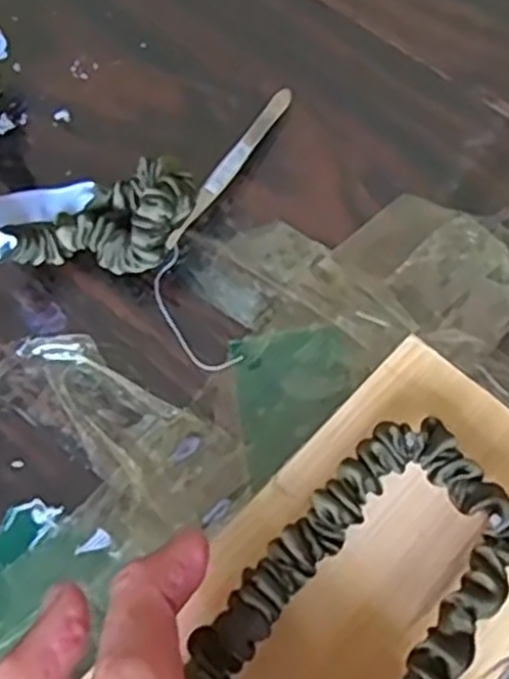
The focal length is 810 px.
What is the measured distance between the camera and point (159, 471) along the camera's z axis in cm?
26.1

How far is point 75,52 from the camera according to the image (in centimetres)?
33.4

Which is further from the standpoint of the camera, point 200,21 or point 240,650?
point 200,21

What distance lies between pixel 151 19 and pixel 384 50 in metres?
0.10

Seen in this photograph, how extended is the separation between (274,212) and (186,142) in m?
0.05

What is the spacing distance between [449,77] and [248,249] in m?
0.12

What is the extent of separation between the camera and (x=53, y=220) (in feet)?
0.96

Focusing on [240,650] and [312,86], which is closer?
[240,650]

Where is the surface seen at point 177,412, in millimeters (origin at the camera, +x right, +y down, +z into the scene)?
(-26, 24, 272)

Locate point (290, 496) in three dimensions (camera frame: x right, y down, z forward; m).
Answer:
(0.011, 0.046, 0.242)

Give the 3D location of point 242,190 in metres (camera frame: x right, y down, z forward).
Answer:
(-0.005, -0.057, 0.309)

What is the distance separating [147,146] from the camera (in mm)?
322

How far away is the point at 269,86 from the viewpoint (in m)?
0.33

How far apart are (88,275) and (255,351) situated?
0.07m

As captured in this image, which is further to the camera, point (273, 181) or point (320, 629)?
point (273, 181)

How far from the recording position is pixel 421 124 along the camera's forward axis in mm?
317

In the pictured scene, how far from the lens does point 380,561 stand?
0.24m

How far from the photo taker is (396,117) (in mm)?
319

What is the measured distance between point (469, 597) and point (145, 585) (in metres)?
0.08

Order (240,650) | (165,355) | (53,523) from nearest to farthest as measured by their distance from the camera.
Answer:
(240,650)
(53,523)
(165,355)

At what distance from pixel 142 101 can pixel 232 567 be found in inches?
7.60

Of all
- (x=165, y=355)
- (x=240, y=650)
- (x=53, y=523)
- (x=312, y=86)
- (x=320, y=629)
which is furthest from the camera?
(x=312, y=86)

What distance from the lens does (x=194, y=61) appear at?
335mm
